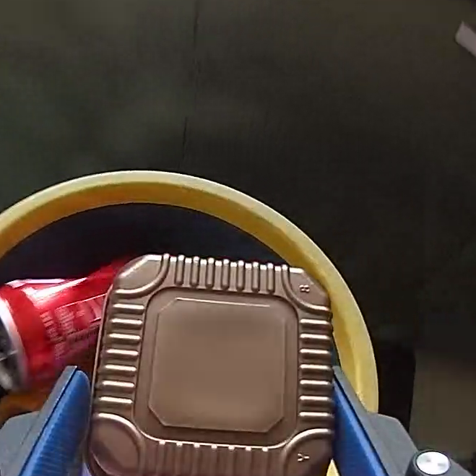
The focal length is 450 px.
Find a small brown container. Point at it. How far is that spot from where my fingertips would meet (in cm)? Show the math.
Where the fingertips would meet: pixel (200, 381), depth ≈ 13.1 cm
Small brown container: pixel (214, 355), depth ≈ 9.9 cm
Ahead = object depth - fingertip depth = 9.9 - 13.1 = -3.2 cm
Right of the fingertips ≈ 0.3 cm
Down from the fingertips ≈ -1.5 cm
Total distance = sqrt(ahead^2 + right^2 + down^2) = sqrt((-3.2)^2 + 0.3^2 + (-1.5)^2) = 3.5 cm
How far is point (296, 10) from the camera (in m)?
0.359
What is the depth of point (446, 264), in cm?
59.9
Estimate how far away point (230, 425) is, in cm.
9.2
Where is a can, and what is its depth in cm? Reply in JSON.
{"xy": [38, 326], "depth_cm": 20.7}
